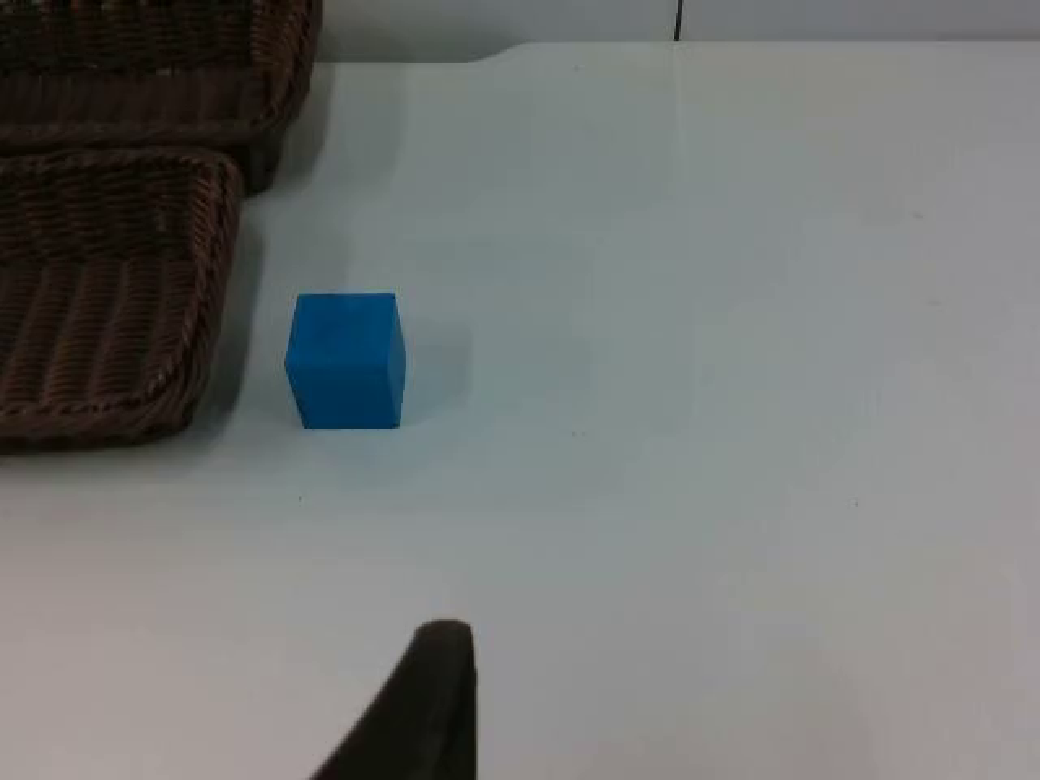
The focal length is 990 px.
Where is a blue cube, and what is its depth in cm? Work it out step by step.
Position in the image: (343, 359)
Opposite edges: (345, 293), (345, 428)
Apparent span = 428 - 293 = 135 px
Physical span ~ 6.8 cm
Depth = focal length * physical span / apparent span = 990 * 6.8 / 135 = 49.9 cm
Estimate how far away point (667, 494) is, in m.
0.473
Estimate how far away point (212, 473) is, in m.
0.488
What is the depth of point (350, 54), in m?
0.748
